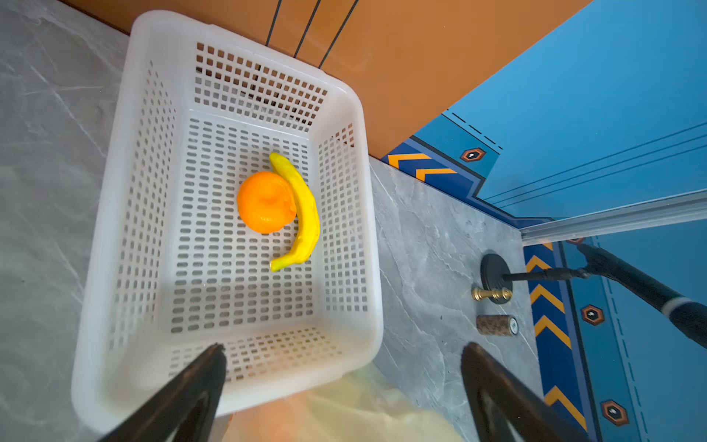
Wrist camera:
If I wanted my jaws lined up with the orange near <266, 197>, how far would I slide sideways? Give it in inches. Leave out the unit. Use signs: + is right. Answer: -3.9
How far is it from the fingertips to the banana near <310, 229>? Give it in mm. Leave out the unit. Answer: 266
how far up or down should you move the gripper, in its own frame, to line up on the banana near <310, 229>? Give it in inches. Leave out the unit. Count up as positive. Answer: -3.4
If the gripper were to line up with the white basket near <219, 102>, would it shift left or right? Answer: left
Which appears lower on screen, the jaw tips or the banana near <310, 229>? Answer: the jaw tips
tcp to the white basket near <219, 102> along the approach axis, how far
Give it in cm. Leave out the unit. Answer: 30.8
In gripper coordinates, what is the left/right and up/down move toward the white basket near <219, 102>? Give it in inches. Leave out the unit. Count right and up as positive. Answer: -6.8, 2.6
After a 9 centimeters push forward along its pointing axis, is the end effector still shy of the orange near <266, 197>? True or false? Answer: true
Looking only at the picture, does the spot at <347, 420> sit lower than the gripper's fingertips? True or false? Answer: true
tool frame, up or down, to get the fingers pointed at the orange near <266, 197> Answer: down
